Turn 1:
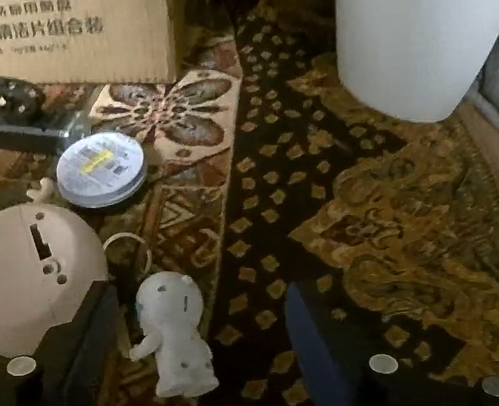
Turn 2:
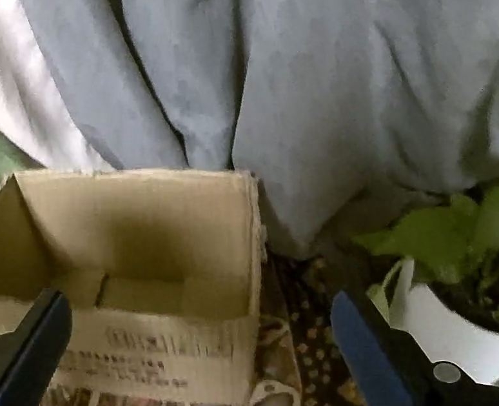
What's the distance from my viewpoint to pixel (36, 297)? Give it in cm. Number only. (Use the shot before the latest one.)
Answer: 13.1
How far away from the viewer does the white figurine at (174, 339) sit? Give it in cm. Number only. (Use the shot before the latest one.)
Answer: 14.1
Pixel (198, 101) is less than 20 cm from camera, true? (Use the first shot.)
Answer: Nope
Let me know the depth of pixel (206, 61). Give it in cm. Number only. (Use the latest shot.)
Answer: 30.1
